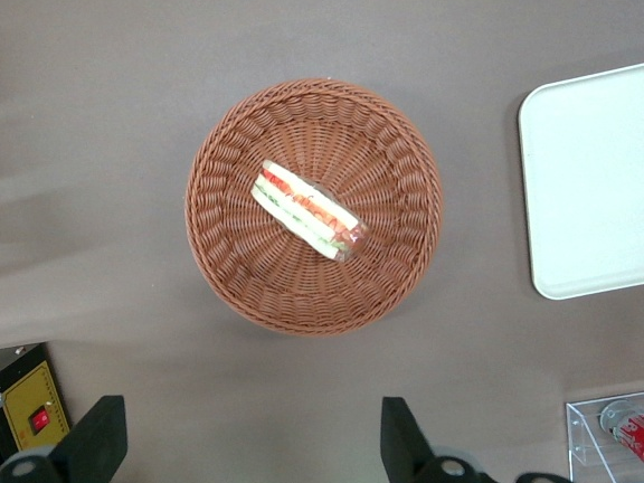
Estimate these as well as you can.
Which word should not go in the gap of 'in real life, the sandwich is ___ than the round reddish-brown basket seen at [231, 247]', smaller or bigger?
Bigger
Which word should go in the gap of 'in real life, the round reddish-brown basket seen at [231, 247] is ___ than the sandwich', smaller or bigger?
Bigger
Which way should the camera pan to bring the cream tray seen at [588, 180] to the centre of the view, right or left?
Right
